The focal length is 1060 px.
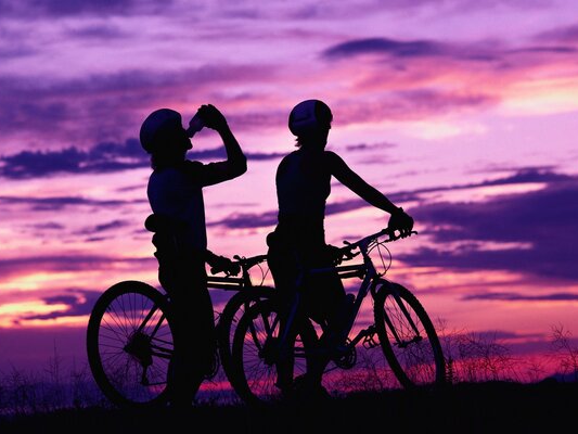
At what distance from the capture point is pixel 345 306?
35.0 ft

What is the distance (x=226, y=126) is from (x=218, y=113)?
0.14 meters

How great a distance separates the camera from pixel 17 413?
11.6 m

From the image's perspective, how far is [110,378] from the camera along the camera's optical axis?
10.4 m

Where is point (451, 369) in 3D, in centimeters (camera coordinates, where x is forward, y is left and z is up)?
(1143, -176, -165)

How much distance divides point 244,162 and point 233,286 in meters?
1.34

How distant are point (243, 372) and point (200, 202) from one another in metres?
1.69

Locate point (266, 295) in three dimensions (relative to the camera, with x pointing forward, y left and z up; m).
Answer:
(10.41, 0.22, -0.78)

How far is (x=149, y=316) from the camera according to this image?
10.3 m

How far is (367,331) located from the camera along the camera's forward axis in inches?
423

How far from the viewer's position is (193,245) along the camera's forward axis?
9.78 m

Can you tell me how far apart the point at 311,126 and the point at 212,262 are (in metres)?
1.66

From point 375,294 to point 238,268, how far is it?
1.53 meters

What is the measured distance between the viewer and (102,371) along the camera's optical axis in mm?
10403

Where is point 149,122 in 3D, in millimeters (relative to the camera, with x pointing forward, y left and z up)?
(9816, 1301, 882)

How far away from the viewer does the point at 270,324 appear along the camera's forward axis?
1037cm

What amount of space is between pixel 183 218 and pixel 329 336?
2.04m

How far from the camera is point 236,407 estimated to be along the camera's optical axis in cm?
1073
